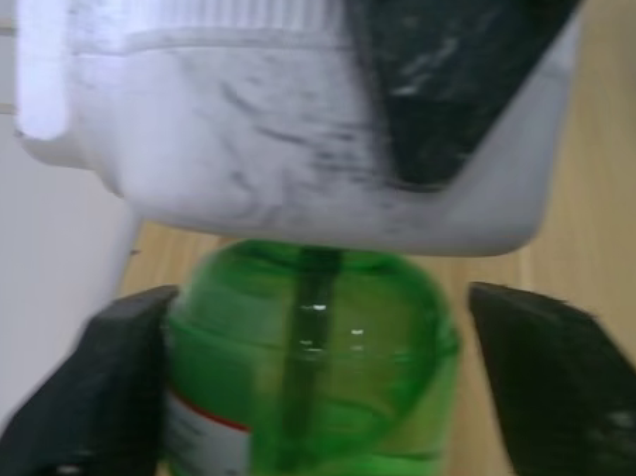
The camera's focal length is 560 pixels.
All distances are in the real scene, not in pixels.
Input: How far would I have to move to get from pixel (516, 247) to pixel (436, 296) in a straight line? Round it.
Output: approximately 2 cm
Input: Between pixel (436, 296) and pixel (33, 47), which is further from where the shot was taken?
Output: pixel (436, 296)
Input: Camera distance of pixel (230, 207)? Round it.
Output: approximately 6 cm
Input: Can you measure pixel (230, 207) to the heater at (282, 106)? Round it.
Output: approximately 1 cm
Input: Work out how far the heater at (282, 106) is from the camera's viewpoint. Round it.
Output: approximately 6 cm
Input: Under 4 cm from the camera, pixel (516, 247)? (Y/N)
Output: N
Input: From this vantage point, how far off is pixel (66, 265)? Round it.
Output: approximately 26 cm
